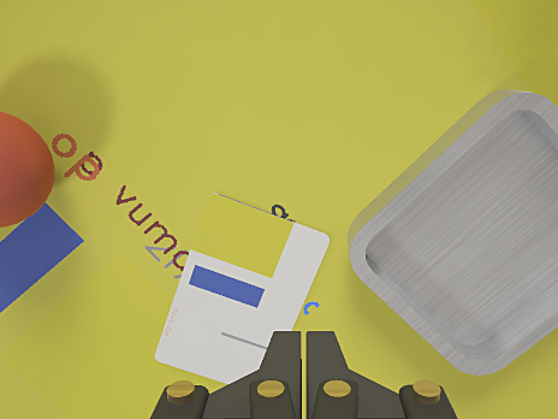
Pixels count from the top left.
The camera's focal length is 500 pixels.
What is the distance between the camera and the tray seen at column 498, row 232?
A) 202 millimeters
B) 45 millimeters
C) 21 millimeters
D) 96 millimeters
A)
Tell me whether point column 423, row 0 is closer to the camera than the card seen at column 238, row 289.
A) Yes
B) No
A)
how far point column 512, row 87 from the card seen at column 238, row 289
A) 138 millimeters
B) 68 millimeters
A)
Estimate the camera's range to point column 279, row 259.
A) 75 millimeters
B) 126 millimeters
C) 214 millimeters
C)
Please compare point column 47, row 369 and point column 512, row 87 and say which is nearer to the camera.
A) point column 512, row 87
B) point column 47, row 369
A)
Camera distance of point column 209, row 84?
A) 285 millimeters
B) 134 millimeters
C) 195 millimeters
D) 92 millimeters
C)
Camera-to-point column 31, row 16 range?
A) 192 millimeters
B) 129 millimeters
A)
